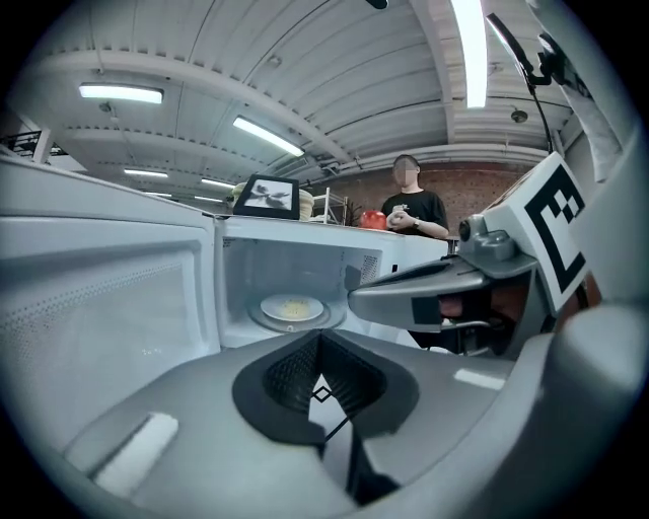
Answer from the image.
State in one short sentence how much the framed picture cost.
The photo doesn't show what the framed picture cost, so I can't tell.

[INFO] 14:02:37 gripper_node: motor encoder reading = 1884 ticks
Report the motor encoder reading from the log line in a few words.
1884 ticks

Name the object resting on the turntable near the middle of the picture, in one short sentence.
It is a plate.

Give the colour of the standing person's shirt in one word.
Black

How much distance separates the camera from point column 332, row 240? Use mm. Return JSON.
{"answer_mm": 259}

Estimate depth: point column 426, row 255. Use mm. Return JSON.
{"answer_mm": 270}

What's the distance from my viewpoint to point column 249, row 317? Use mm. Return JSON.
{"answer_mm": 318}

Measure the person at pixel column 411, row 208 to point column 426, row 255, straight line. Use mm. Return JSON.
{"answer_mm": 955}

